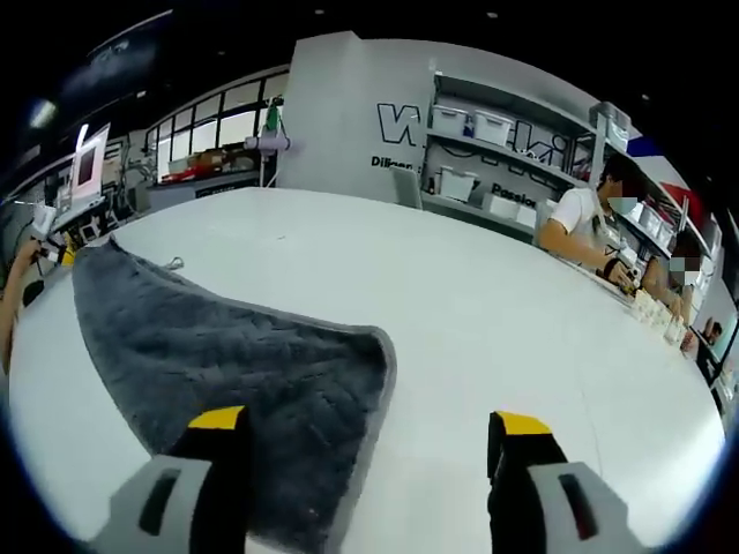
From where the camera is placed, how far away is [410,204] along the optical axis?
1.30m

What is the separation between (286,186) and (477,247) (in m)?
2.56

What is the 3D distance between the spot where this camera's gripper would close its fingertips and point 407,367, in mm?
75

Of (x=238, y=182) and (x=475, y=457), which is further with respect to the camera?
(x=238, y=182)

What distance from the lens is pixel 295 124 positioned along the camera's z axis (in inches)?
83.00

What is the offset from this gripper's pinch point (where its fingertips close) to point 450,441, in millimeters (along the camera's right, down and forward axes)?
(45, 46, 14)

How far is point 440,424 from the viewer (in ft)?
0.51

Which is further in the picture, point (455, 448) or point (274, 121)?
point (274, 121)

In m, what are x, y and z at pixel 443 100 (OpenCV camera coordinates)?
(0.720, -1.926, 1.715)

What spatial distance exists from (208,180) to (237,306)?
2.31 meters

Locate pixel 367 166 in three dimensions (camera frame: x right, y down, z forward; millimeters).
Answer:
(-30, -1381, 2304)

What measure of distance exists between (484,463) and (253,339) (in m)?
0.19

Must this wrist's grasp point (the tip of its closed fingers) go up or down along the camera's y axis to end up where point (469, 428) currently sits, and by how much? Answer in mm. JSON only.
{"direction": "down", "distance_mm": 43}

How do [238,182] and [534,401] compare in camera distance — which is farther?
[238,182]

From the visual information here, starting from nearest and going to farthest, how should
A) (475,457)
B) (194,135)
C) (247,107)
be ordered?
1. (475,457)
2. (247,107)
3. (194,135)

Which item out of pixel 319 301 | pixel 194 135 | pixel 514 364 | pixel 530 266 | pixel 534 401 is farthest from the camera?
pixel 194 135

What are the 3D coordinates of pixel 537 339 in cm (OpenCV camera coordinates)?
(21.5, 5.5, 25.5)

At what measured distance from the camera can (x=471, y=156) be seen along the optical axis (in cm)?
194.2

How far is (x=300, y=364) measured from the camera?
0.526 feet

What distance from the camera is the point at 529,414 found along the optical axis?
160mm

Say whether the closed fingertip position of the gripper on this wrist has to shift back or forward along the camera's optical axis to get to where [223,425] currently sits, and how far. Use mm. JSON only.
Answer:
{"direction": "back", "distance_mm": 51}

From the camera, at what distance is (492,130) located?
1286 millimetres

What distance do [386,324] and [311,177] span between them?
2649 mm

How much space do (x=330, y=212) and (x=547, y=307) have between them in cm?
56.8

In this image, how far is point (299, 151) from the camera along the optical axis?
7.459 feet

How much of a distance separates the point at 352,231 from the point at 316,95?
2.55 metres

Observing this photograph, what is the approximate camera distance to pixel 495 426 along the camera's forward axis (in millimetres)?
87
